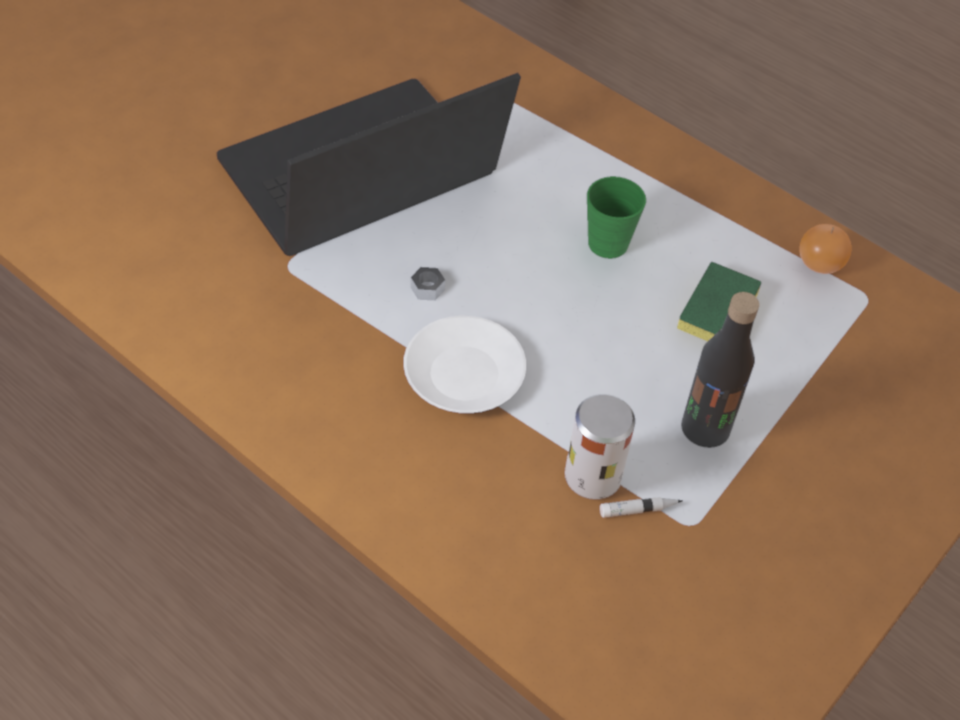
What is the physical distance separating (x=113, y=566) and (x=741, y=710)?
144.0cm

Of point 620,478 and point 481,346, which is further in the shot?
point 481,346

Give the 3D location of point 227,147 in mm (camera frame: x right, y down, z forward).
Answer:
(-349, -293, 1819)

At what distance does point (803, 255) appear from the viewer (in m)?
1.721

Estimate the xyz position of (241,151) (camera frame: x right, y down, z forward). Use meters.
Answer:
(-0.329, -0.287, 1.816)

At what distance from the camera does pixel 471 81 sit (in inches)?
76.60

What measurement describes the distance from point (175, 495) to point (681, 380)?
4.154 ft

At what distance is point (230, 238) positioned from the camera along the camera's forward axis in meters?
1.733

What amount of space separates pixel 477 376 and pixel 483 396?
0.031 meters

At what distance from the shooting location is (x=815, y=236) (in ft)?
5.599

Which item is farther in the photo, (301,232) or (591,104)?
(591,104)

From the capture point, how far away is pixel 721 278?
1.695 metres

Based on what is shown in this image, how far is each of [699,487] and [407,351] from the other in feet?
1.260

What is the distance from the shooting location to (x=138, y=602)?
7.881 feet

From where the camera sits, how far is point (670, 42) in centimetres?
345.3

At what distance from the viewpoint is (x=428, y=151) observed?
1.681 m

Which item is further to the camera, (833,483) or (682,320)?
(682,320)
